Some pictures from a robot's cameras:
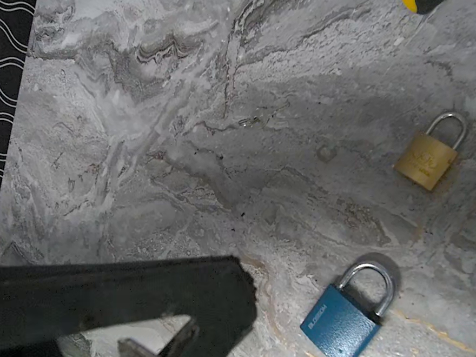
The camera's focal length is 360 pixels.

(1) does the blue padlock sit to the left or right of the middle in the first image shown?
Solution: Right.
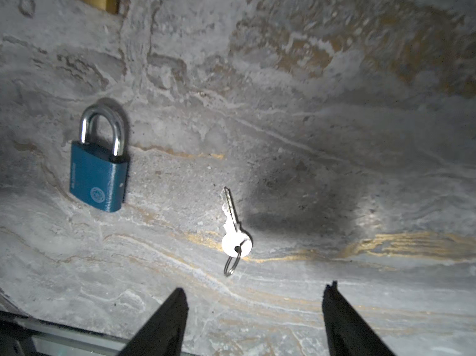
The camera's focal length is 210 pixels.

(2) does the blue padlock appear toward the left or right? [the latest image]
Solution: Left.
